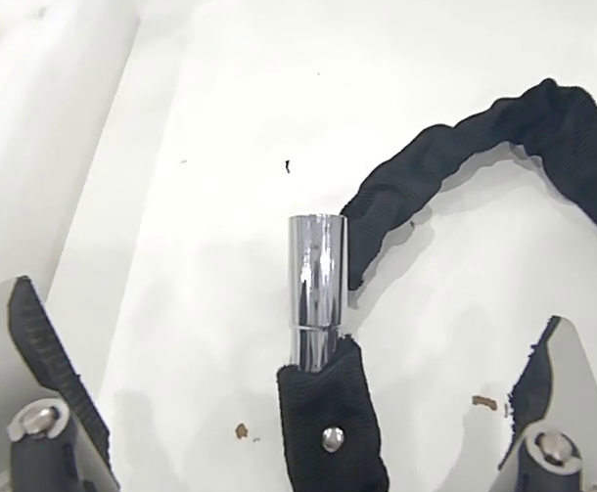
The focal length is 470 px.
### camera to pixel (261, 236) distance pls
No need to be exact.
Pixel (261, 236) sits about 20 centimetres away.

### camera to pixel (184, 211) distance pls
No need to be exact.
Pixel (184, 211) sits about 21 centimetres away.

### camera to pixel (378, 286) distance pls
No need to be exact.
Pixel (378, 286) sits about 18 centimetres away.

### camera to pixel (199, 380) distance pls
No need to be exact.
Pixel (199, 380) sits about 16 centimetres away.

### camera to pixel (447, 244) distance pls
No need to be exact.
Pixel (447, 244) sits about 19 centimetres away.

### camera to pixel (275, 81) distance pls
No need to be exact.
Pixel (275, 81) sits about 26 centimetres away.

